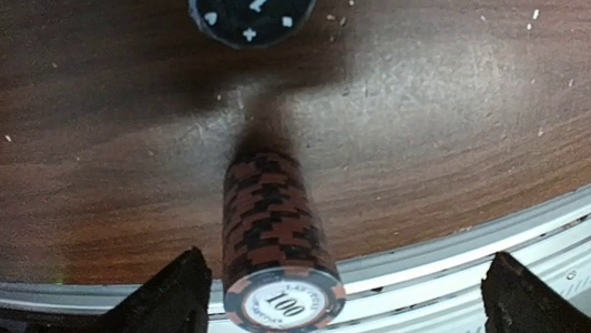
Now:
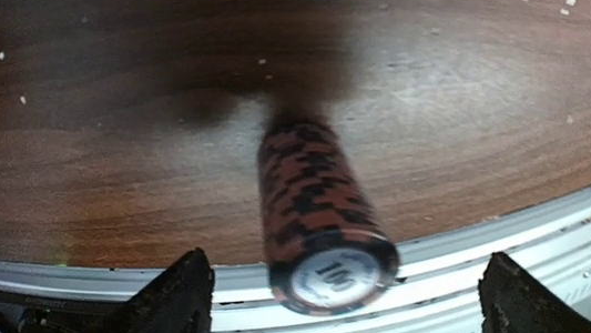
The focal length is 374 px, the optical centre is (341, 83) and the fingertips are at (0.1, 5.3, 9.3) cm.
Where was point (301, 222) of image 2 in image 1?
[248, 257]
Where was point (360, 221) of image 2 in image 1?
[302, 257]
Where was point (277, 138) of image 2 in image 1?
[239, 168]
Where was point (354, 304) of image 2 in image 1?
[307, 326]
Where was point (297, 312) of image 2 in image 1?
[254, 332]
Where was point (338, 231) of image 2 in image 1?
[279, 268]
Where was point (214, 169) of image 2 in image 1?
[186, 195]
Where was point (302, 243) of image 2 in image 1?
[248, 277]
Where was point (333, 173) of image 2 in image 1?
[283, 206]
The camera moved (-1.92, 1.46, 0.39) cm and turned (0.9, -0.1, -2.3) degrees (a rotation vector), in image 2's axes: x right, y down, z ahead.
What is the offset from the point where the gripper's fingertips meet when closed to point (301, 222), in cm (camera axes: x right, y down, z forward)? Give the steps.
Match in image 1: (248, 257)
Lens distortion: too large to triangulate
Depth ≈ 9.9 cm
Right of the camera ≈ -1.1 cm
Down from the camera ≈ 3.9 cm
From the fingertips = (right, down, depth) - fingertips = (-1.1, 3.9, 9.9) - (0.1, 5.3, 9.3) = (-1.2, -1.4, 0.6) cm
Between the fingers? maybe
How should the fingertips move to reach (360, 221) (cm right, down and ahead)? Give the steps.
Match in image 1: (302, 257)
Lens distortion: too large to triangulate
Depth ≈ 9.9 cm
Right of the camera ≈ 0.5 cm
Down from the camera ≈ 3.9 cm
From the fingertips = (right, down, depth) - fingertips = (0.5, 3.9, 9.9) - (0.1, 5.3, 9.3) = (0.4, -1.4, 0.6) cm
Between the fingers? maybe
